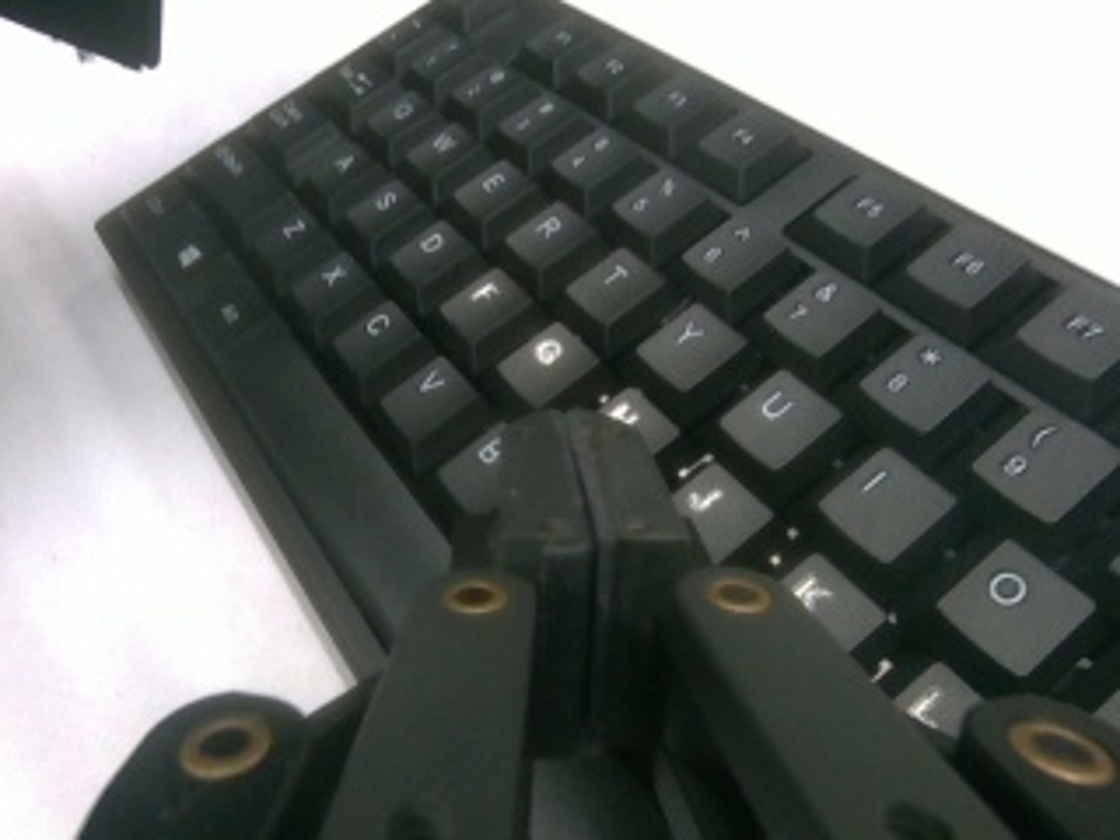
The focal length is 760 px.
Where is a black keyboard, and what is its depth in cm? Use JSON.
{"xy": [516, 229], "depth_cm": 15.2}
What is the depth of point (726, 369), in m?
0.121
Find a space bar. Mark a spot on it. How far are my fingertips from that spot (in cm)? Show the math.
Where the fingertips would meet: pixel (555, 478), depth ≈ 11.2 cm
Space bar: pixel (386, 547), depth ≈ 12.2 cm
Ahead = object depth − fingertip depth = 12.2 − 11.2 = 1.0 cm
Right of the fingertips ≈ -2.6 cm
Down from the fingertips ≈ 1.2 cm
Straight-line distance = √(ahead² + right² + down²) = √(1.0² + (-2.6)² + 1.2²) = 3.0 cm
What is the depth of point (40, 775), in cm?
13.2
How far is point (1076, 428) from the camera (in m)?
0.103
